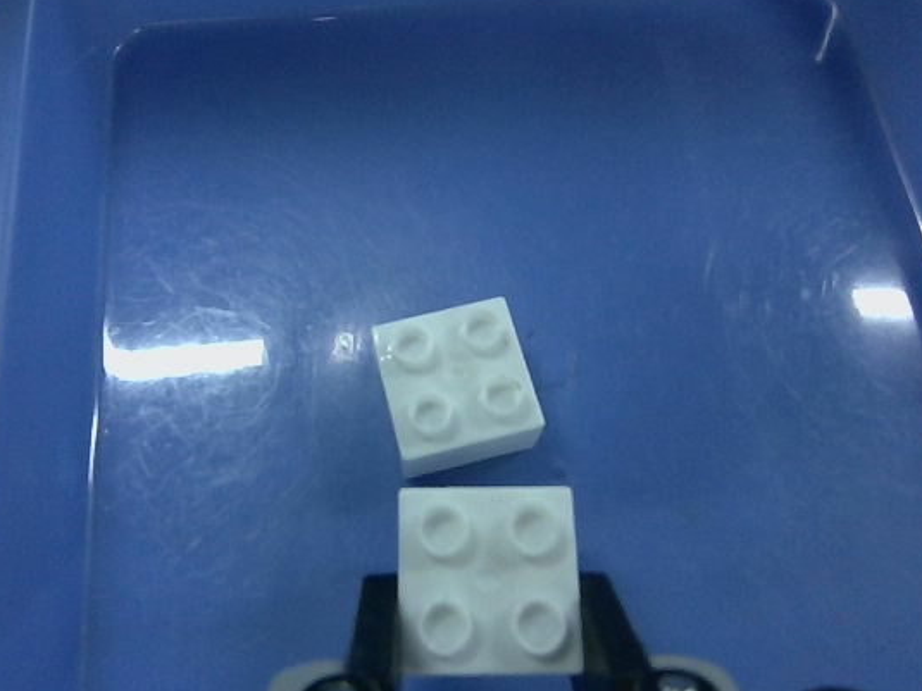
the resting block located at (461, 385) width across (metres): 0.032
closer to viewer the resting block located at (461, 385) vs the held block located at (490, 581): held block
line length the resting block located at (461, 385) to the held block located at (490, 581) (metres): 0.048
